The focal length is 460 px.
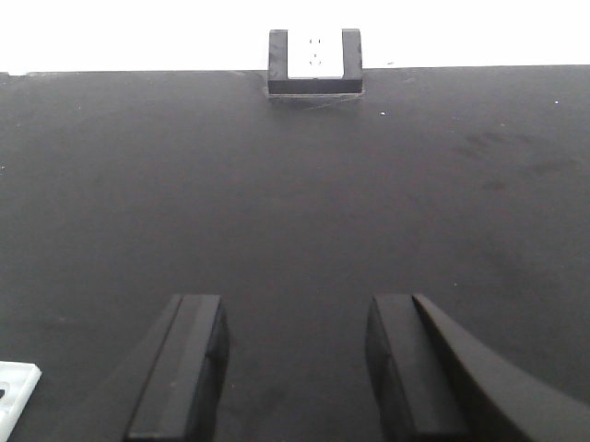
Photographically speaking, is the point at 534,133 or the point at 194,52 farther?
the point at 194,52

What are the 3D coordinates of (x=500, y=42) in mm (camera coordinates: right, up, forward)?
(336, 270, 756)

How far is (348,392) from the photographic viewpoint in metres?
0.346

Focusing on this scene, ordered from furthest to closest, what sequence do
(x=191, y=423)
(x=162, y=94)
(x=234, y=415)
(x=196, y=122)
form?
1. (x=162, y=94)
2. (x=196, y=122)
3. (x=234, y=415)
4. (x=191, y=423)

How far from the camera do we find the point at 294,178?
1.820 feet

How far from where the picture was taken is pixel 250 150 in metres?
0.601

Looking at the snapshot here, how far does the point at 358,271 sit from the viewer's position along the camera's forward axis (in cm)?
43.8

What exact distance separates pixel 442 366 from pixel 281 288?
0.339 metres

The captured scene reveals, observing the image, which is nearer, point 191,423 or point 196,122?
point 191,423

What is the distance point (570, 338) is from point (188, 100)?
1.902 feet

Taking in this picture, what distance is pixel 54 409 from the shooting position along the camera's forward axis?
0.341m

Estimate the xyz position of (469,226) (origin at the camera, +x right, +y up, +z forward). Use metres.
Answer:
(0.184, -0.022, 0.483)

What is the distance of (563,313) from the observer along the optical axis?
397 mm

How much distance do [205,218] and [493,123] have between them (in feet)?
1.378

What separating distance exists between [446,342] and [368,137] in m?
0.547

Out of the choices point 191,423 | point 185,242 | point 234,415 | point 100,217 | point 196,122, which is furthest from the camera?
point 196,122

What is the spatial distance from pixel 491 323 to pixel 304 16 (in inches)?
21.59

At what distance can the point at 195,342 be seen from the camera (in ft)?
0.315

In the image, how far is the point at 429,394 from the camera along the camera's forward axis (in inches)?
3.28

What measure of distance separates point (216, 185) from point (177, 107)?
0.210m

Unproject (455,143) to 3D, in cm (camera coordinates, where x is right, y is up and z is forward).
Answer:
(21.2, 8.4, 60.5)

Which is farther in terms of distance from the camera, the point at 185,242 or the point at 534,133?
the point at 534,133

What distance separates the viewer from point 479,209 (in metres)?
0.503
